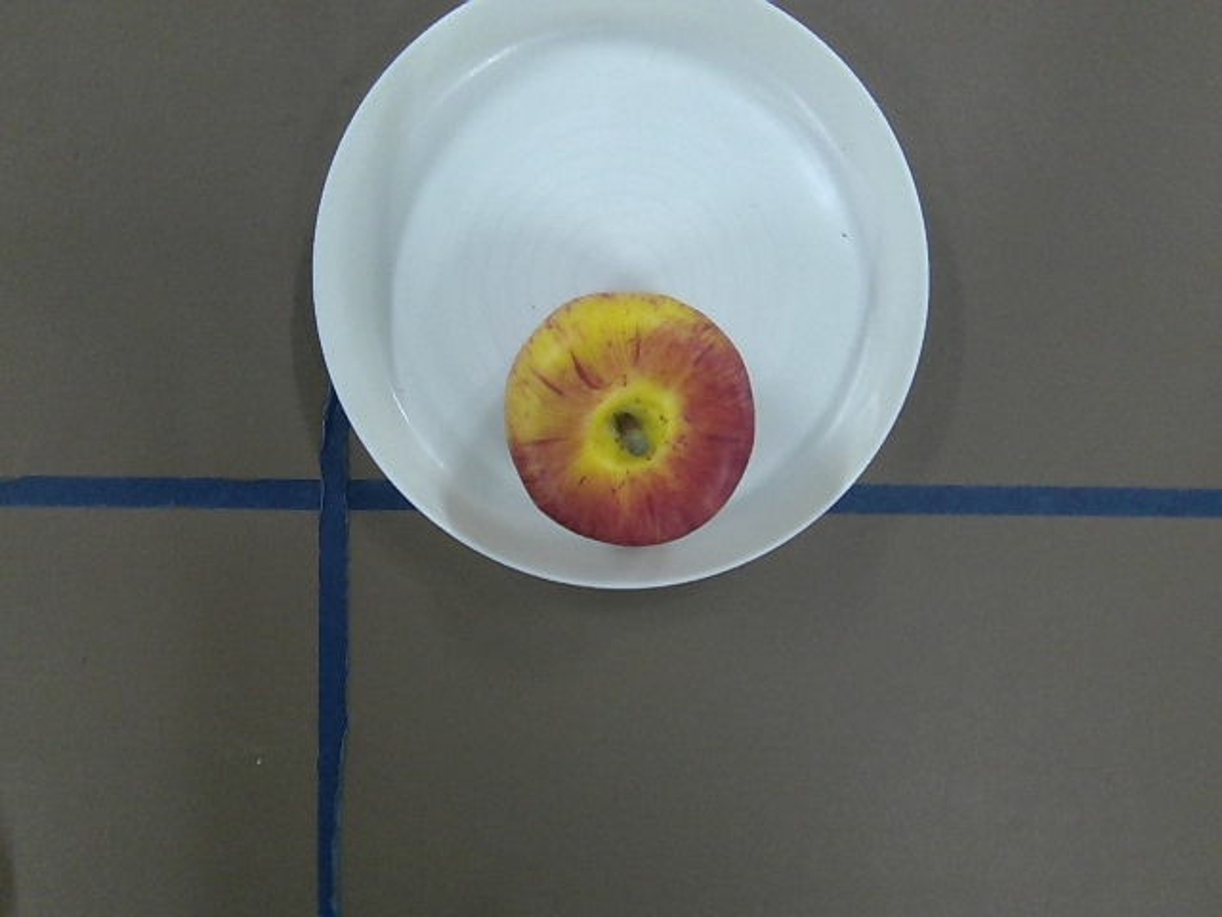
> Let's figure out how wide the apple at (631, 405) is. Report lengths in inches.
~2.6 in
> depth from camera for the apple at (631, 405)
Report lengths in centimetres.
~23.0 cm
